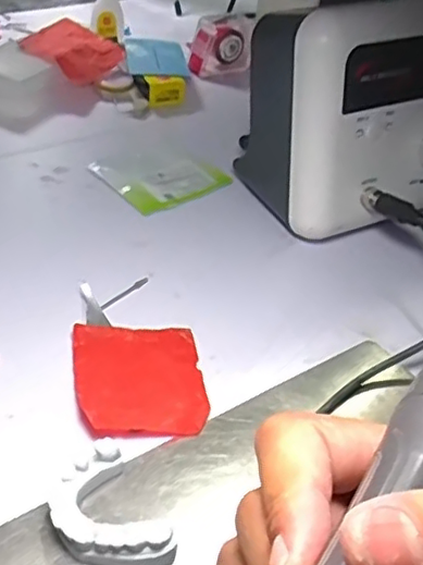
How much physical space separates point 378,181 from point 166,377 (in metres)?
0.212

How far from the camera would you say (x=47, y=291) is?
1.330 feet

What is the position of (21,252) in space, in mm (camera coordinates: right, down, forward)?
(-127, -20, 431)

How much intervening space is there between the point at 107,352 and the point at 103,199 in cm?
16.1

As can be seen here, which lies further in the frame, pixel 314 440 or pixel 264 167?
pixel 264 167

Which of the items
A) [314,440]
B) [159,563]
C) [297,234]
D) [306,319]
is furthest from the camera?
[297,234]

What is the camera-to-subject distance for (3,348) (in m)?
0.369

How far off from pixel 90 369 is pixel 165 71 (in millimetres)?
367

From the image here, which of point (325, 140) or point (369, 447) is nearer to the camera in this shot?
point (369, 447)

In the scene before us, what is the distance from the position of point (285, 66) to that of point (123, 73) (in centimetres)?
24.7

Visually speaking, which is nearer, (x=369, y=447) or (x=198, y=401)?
(x=369, y=447)

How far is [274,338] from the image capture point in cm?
40.6

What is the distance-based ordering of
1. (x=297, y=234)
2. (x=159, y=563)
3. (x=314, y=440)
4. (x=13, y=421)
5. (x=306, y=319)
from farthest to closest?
(x=297, y=234) > (x=306, y=319) > (x=13, y=421) > (x=159, y=563) > (x=314, y=440)

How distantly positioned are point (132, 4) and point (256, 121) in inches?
16.58

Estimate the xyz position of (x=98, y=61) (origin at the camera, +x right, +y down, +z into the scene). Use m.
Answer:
(-0.106, -0.207, 0.611)

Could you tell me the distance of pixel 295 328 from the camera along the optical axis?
0.414 metres

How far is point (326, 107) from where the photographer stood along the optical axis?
42.1cm

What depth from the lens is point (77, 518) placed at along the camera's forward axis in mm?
283

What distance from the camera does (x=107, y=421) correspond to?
0.327m

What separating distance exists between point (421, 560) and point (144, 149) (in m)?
0.466

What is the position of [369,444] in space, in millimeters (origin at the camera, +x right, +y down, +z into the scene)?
(46, 48, 191)

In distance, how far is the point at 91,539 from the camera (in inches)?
10.80

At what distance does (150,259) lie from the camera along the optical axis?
1.454 ft
